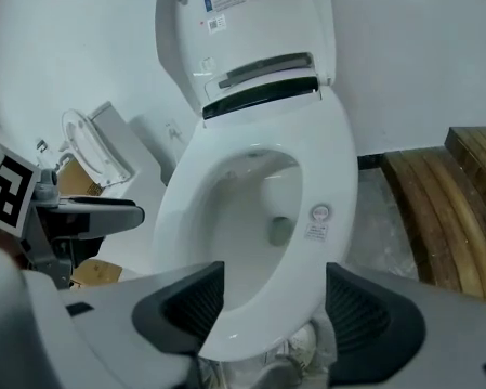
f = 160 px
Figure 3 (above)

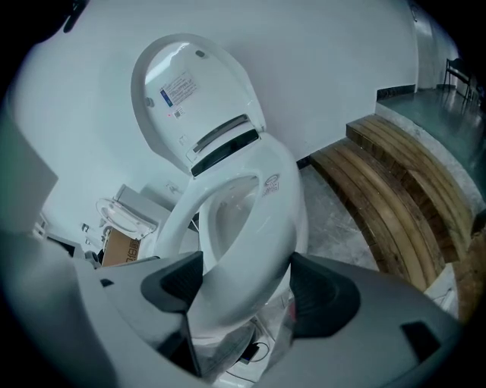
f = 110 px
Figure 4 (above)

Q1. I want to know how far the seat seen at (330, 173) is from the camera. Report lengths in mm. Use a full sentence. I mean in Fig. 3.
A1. The seat seen at (330, 173) has a depth from the camera of 203 millimeters.

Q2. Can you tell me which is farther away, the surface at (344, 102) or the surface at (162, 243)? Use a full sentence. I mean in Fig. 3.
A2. Comparing the surface at (344, 102) with the surface at (162, 243), the object at greater depth is the surface at (344, 102).

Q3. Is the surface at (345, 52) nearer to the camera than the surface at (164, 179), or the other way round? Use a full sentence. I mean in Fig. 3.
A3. Between the surface at (345, 52) and the surface at (164, 179), the nearer to the camera turns out to be the surface at (345, 52).

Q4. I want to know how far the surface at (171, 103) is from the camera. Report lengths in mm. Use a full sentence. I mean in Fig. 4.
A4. The picture puts the surface at (171, 103) at a depth of 320 millimeters.

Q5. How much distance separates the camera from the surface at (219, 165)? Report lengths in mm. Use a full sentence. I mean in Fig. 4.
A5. Relative to the camera, the surface at (219, 165) sits at a depth of 403 millimeters.

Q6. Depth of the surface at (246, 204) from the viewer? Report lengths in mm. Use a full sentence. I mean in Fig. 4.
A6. The picture puts the surface at (246, 204) at a depth of 538 millimeters.

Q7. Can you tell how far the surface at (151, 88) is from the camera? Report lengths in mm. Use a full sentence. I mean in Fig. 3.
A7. The depth of the surface at (151, 88) is 591 millimeters.

